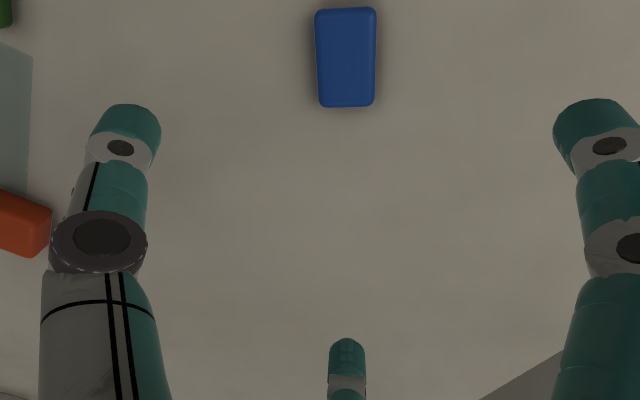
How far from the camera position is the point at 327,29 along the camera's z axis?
21.2 cm

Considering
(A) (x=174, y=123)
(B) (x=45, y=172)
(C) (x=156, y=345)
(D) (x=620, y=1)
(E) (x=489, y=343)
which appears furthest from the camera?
(E) (x=489, y=343)

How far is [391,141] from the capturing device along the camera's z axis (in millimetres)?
266

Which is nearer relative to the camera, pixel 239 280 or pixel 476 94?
pixel 476 94

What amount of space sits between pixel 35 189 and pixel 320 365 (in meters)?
0.352

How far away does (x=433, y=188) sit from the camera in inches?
11.28

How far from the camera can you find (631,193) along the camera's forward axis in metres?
0.063

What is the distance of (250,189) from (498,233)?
0.215 meters

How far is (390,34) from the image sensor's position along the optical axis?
225 millimetres

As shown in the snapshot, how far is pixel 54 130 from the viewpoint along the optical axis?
0.281 meters

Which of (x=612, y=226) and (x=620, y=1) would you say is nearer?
(x=612, y=226)

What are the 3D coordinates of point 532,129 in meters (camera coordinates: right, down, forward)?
(0.150, -0.050, 0.254)

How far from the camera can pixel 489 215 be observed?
0.297 m

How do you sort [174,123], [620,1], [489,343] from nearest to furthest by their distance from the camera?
[620,1] → [174,123] → [489,343]

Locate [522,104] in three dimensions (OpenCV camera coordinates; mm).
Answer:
(138, -65, 244)

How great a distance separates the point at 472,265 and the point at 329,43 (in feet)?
0.770

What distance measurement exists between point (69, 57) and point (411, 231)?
11.42 inches

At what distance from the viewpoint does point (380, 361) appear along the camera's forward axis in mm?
427

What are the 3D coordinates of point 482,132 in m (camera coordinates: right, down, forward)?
(0.117, -0.048, 0.257)

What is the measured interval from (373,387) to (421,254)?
0.768 ft

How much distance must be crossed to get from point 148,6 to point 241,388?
18.01 inches

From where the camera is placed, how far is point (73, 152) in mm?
291
